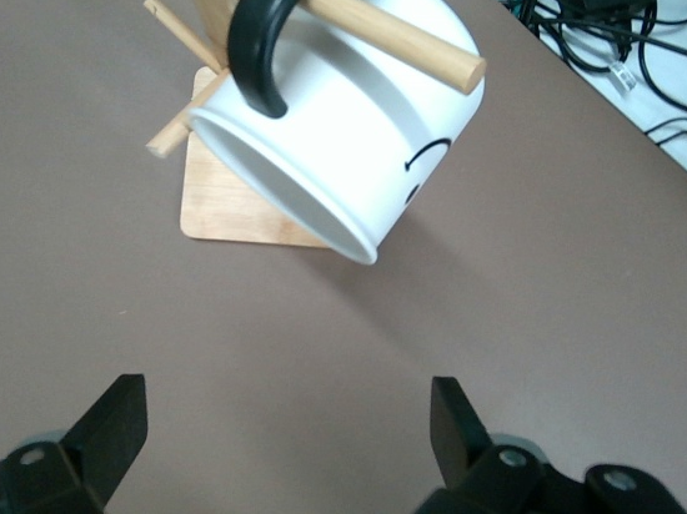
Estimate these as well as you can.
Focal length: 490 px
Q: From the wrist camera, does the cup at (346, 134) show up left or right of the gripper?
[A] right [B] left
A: A
